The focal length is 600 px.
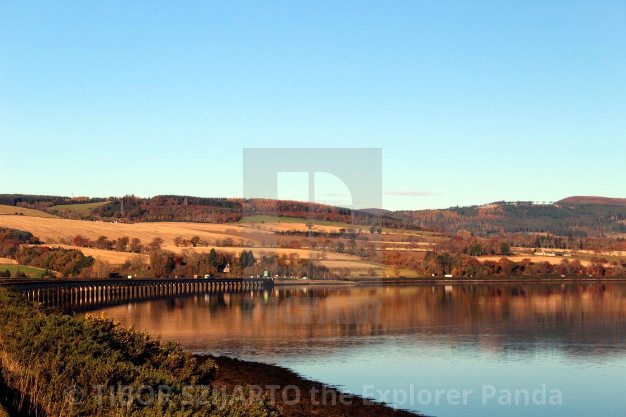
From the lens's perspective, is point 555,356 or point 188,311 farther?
point 188,311

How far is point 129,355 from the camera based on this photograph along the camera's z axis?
20.3 metres

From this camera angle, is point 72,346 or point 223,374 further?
point 223,374

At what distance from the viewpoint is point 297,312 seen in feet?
244

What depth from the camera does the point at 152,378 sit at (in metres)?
15.2

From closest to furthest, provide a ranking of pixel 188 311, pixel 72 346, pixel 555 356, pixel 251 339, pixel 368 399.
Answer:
pixel 72 346
pixel 368 399
pixel 555 356
pixel 251 339
pixel 188 311

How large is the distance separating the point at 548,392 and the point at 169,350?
1866 cm

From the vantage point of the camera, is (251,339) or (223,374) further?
(251,339)

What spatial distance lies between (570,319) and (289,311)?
32666mm

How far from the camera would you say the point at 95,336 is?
67.7 ft

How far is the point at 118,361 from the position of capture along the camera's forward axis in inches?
678

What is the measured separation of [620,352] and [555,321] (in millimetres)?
20749

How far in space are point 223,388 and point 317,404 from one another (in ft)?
35.9

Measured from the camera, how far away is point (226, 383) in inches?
1051

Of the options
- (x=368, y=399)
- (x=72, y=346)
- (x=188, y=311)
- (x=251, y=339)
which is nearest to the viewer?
(x=72, y=346)

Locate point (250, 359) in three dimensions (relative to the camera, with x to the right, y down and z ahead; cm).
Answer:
(-384, 923, 3662)

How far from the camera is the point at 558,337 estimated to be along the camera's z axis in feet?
160

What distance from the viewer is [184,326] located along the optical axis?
5766 cm

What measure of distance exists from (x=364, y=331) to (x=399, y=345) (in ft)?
28.6

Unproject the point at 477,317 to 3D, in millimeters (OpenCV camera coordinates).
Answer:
(18297, 12157, 66812)

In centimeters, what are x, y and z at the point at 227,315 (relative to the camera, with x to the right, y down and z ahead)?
(-1027, 1287, 7219)

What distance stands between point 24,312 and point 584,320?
178 feet

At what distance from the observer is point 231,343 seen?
4469 cm
